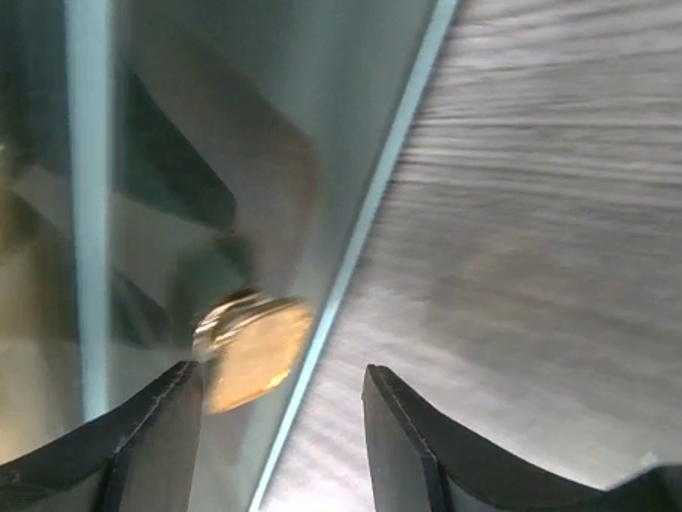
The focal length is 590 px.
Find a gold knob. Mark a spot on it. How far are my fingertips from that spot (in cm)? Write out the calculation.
Where the fingertips would meet: pixel (279, 376), depth ≈ 14.9 cm
Gold knob: pixel (252, 336), depth ≈ 14.7 cm
Ahead = object depth - fingertip depth = 14.7 - 14.9 = -0.2 cm
Right of the fingertips ≈ -0.7 cm
Down from the fingertips ≈ -1.0 cm
Total distance = sqrt(ahead^2 + right^2 + down^2) = sqrt((-0.2)^2 + (-0.7)^2 + (-1.0)^2) = 1.2 cm
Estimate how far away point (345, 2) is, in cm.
11.6
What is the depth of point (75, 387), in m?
0.134
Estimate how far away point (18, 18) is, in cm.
8.5
